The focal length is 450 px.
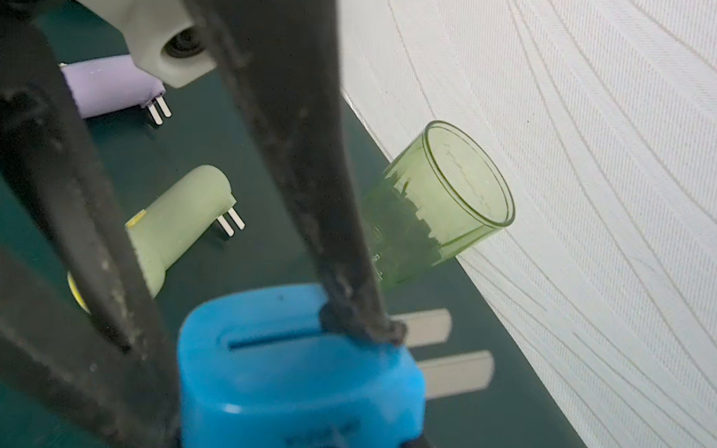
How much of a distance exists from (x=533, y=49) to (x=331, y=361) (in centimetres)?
47.6

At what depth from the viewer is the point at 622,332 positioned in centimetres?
50.6

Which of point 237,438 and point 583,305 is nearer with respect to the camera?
point 237,438

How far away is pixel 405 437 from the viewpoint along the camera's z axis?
0.077m

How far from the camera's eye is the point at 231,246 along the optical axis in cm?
35.3

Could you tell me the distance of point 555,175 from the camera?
0.501m

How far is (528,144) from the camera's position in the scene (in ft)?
1.653

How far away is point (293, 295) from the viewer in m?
0.083

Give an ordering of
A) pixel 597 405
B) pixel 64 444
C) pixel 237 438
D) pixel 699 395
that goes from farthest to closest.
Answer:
pixel 597 405 > pixel 699 395 > pixel 64 444 > pixel 237 438

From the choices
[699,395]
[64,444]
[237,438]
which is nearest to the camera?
[237,438]

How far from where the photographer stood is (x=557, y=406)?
55.7 cm

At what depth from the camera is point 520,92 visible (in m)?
0.492

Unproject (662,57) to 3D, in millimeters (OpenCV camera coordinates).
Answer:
(254, -136, 430)

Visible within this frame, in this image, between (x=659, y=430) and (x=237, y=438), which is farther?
(x=659, y=430)

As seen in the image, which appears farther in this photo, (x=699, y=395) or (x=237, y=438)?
(x=699, y=395)

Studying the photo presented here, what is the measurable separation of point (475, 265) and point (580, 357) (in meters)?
0.125

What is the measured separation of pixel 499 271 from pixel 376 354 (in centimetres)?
50.2

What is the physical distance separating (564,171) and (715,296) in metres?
0.148

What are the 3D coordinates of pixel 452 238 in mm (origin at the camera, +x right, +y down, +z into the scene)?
(60, 7, 332)

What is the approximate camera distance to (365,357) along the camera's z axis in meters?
0.074

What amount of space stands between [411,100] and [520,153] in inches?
5.06

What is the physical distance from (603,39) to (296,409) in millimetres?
479

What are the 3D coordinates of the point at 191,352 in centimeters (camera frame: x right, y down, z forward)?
(-2.6, 1.8, 6.8)
